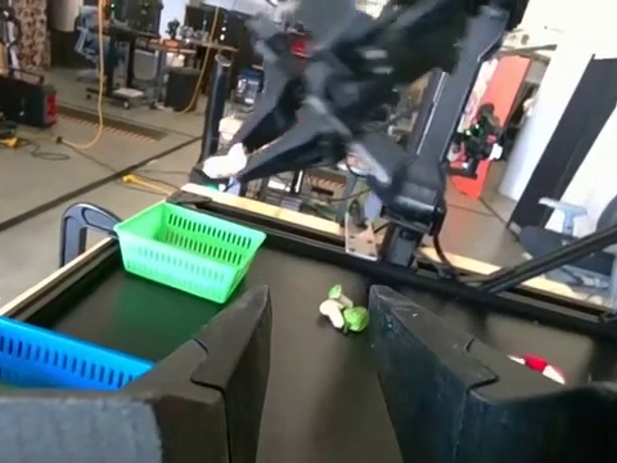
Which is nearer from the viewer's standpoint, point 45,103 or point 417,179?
point 417,179

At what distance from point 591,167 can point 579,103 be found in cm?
60.9

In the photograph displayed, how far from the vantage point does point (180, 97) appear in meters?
5.193

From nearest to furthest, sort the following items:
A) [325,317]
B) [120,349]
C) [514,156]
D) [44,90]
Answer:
[120,349]
[325,317]
[44,90]
[514,156]

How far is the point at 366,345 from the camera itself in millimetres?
471

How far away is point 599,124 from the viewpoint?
10.891ft

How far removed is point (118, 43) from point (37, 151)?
2.122 metres

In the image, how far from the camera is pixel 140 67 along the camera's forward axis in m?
4.990

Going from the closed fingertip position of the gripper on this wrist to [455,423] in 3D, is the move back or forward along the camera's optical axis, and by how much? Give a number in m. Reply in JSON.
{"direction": "back", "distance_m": 0.045}

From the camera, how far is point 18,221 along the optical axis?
7.289ft

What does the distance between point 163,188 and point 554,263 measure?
9.814 ft

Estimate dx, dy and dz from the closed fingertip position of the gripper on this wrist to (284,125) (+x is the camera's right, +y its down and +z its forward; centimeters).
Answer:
(-2.4, -10.6, 23.0)

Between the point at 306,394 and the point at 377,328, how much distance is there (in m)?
0.306

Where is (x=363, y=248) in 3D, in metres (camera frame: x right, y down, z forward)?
(0.086, 0.028, 0.673)

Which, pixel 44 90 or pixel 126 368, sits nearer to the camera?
pixel 126 368

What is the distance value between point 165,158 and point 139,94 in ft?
6.061

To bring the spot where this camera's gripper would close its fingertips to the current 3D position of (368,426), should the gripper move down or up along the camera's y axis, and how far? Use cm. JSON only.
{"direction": "down", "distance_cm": 14.9}

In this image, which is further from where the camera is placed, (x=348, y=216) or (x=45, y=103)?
(x=45, y=103)

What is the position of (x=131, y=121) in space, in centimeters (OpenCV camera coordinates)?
(-203.2, -126.2, 467.7)

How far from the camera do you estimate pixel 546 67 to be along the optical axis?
3931 mm

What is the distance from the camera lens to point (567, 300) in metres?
0.692

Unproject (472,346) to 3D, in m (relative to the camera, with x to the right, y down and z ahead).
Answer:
(0.028, 0.020, 0.074)

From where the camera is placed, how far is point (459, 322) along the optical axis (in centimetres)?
57.4

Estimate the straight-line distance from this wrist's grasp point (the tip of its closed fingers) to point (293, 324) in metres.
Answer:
0.372

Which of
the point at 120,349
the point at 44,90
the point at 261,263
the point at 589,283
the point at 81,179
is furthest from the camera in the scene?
the point at 44,90

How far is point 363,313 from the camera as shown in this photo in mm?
498

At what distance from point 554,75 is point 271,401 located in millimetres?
4432
